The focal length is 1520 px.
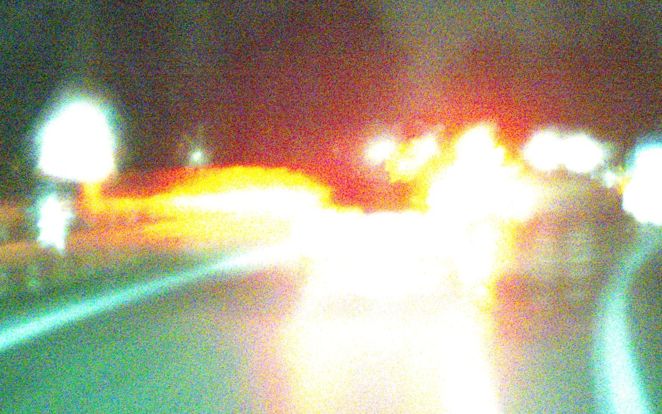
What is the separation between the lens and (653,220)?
5212 centimetres

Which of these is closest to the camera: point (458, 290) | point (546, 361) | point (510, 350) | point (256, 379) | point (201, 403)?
point (201, 403)

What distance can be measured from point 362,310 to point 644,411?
5.49m

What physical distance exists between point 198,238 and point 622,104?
24.0 feet

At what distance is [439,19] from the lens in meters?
24.8

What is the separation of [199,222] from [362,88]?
3.49 metres

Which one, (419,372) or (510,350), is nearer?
(419,372)

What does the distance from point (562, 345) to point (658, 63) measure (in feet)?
38.4

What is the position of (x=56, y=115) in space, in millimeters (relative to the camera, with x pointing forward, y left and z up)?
(24866, 4490, 1493)

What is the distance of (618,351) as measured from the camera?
1359 centimetres

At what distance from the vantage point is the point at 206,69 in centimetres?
2515

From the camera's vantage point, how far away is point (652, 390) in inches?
444

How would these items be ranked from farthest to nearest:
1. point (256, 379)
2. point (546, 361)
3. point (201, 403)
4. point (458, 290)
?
point (458, 290) → point (546, 361) → point (256, 379) → point (201, 403)

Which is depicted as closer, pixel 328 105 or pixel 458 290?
pixel 458 290

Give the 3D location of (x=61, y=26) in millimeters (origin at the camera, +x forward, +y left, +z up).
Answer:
(24726, 4382, 2909)

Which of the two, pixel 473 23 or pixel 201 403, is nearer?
pixel 201 403

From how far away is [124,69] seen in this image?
24980 millimetres

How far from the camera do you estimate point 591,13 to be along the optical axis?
2462 centimetres

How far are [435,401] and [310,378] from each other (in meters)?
1.55

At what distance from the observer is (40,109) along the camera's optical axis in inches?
975

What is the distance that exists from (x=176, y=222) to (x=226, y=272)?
1416 millimetres

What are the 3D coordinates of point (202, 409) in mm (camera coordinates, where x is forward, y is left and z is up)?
(9964, 840, -1316)

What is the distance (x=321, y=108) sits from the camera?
24989mm
